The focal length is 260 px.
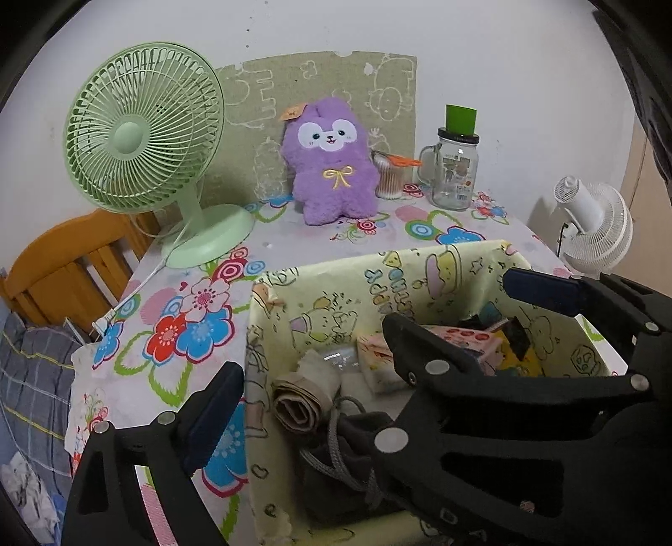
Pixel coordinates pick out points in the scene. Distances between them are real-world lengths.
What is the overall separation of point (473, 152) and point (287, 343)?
1.330 feet

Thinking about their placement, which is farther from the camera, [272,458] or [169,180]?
[169,180]

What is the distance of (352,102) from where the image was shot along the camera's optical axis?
14.69 inches

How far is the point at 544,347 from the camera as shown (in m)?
0.14

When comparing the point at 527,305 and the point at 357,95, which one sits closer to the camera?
the point at 527,305

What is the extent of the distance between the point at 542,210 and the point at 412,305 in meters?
0.77

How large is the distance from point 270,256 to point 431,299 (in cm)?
22.5

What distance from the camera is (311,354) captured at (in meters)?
0.18

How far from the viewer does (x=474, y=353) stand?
0.12m

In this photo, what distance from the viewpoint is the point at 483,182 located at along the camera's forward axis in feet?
1.72

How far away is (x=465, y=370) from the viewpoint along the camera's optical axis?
2.64 inches

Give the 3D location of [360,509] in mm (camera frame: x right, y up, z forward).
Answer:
(9, -91, 81)

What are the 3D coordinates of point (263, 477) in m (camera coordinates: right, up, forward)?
(-0.029, -0.069, 0.077)

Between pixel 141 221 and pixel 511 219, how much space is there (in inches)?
28.20

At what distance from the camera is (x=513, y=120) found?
405 mm

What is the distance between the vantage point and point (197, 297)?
0.947 feet

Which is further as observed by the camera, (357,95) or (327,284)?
(357,95)

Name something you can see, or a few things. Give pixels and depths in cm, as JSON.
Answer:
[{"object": "dark drawstring bag", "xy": [345, 458], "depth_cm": 9.3}, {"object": "rolled beige cloth", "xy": [298, 403], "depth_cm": 10.8}]
